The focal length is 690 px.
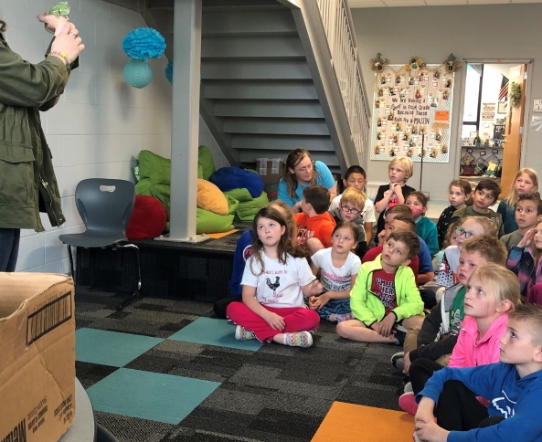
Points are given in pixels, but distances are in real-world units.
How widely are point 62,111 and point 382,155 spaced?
6.39 meters

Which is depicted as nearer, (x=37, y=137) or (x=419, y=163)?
(x=37, y=137)

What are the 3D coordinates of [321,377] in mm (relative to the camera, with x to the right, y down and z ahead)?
(227, 708, 3090)

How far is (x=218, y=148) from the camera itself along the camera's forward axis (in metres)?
7.07

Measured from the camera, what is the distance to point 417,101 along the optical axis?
9875 millimetres

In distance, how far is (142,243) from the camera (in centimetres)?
462

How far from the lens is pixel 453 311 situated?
2.96 metres

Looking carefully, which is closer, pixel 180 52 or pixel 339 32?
pixel 180 52

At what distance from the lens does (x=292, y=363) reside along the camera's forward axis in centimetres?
327

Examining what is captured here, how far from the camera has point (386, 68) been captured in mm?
9939

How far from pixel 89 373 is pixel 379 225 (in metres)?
2.69

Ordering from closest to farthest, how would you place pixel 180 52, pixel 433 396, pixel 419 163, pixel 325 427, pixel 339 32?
pixel 433 396 → pixel 325 427 → pixel 180 52 → pixel 339 32 → pixel 419 163

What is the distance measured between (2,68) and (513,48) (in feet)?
28.6

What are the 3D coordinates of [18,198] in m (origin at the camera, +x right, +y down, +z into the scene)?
(-0.74, -0.07, 2.02)

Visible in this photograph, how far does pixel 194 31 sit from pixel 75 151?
1.15 meters

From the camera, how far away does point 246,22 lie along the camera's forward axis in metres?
5.39

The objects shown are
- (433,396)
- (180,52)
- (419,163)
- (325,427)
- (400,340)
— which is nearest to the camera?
(433,396)

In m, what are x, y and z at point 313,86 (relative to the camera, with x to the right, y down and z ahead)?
(0.36, -1.14, 5.85)

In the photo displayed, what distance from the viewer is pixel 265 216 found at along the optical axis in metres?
3.65

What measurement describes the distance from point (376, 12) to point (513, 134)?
9.02ft

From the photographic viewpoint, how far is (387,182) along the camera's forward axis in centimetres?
984

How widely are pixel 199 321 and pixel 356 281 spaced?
929 millimetres

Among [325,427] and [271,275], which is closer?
[325,427]
